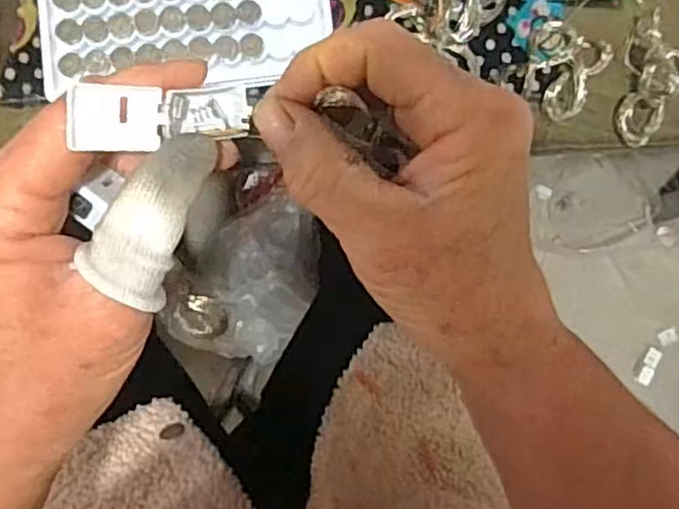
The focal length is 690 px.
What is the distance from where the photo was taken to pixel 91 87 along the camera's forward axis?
0.193 metres

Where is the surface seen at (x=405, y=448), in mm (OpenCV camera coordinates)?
(39, 116, 426)

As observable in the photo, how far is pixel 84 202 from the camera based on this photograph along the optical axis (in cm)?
21.9

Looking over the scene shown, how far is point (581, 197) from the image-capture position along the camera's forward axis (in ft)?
3.430

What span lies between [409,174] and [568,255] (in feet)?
2.884

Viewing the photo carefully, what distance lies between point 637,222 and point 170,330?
69.0cm

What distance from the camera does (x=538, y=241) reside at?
1.033m

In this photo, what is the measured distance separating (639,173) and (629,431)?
2.928ft

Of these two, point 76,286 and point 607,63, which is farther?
point 607,63

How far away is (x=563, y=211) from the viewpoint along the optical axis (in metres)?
1.043

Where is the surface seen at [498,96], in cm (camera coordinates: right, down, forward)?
(4.6, -4.6, 20.0)

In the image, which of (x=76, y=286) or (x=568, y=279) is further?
(x=568, y=279)

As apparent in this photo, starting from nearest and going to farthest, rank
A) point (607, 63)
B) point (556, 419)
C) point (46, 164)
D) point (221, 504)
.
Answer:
point (46, 164), point (556, 419), point (607, 63), point (221, 504)

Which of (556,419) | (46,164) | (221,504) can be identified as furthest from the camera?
(221,504)

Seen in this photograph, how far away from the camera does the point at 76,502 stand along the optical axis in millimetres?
422

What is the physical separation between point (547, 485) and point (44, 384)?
0.184 metres

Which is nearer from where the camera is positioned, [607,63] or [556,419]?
[556,419]

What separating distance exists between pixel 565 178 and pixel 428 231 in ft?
2.981

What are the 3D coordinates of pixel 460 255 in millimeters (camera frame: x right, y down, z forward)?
(35, 0, 204)

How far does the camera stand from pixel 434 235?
0.664ft

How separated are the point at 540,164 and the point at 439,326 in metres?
0.892

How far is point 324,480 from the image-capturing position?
36.7 centimetres

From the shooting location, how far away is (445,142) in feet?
0.657
